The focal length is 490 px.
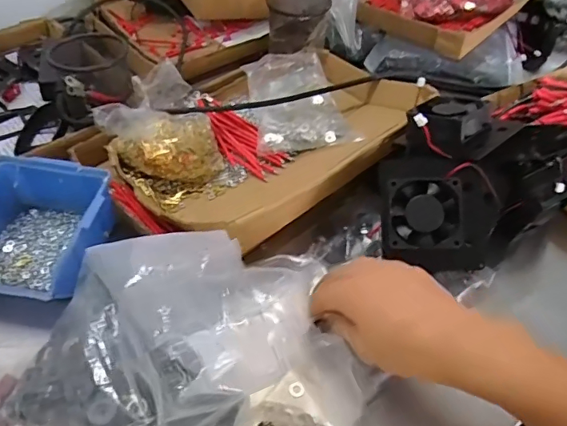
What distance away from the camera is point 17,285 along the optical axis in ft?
1.423

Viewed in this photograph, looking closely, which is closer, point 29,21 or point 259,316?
point 259,316

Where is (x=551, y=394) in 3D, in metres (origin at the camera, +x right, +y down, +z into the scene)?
(0.158, 0.107, 0.293)

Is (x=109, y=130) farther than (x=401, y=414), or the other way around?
(x=109, y=130)

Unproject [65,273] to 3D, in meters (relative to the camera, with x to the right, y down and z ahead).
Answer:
(-0.181, 0.050, 0.401)

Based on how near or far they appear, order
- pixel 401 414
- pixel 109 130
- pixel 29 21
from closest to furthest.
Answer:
pixel 401 414 < pixel 109 130 < pixel 29 21

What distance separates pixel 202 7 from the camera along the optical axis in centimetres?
73.0

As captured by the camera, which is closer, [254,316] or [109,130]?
[254,316]

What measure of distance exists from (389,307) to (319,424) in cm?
10.3

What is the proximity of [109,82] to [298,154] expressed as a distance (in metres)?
0.313

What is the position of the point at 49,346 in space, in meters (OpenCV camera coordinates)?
(-0.179, 0.102, 0.368)

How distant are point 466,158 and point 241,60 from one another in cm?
38.5

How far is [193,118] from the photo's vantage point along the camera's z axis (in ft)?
1.773

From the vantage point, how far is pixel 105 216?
475 millimetres

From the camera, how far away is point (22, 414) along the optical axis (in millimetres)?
346

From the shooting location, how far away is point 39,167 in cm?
46.6

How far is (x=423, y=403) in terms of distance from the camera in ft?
1.316

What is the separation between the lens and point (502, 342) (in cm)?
31.5

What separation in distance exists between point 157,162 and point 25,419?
0.255m

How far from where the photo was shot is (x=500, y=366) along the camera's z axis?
1.008ft

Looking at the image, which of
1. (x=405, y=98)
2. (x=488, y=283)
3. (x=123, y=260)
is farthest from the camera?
(x=405, y=98)

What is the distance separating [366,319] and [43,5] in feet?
2.313

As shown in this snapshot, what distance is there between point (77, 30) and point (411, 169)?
1.876 ft
